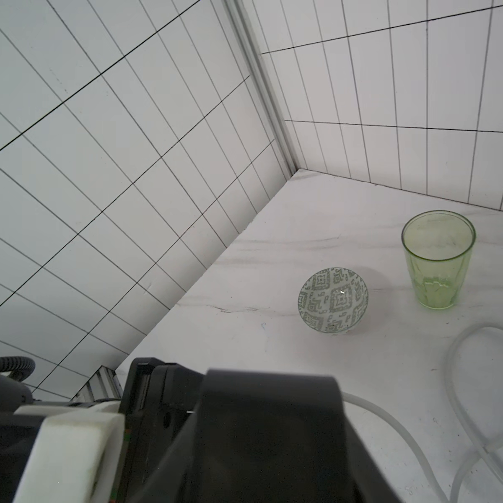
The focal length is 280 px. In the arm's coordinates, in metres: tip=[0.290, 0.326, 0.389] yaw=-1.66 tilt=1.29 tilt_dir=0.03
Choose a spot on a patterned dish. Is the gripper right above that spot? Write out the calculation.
Patterned dish: pixel (334, 296)
Spot straight below the gripper: (268, 411)
Offset right in the picture ≈ -0.005 m (measured in the arm's xy plane; from this camera angle, the point appears right of the landing spot)
Offset up in the picture ≈ 0.289 m
Picture right, in the arm's axes = (cos(yaw), sin(yaw)) = (cos(-1.66), sin(-1.66)) = (-0.089, -0.996)
Picture up, in the arm's axes = (-sin(yaw), cos(yaw)) = (0.996, -0.089)
Move = offset right × picture right + offset up × picture up = -0.005 × (-0.089, -0.996) + 0.289 × (0.996, -0.089) = (0.288, -0.021) m
Target = tip + move = (0.290, 0.326) + (0.288, -0.021) = (0.578, 0.305) m
Distance to move = √(0.288² + (-0.021)²) = 0.289 m
Lined up (within 0.02 m)? 0.289 ≥ 0.02, so no
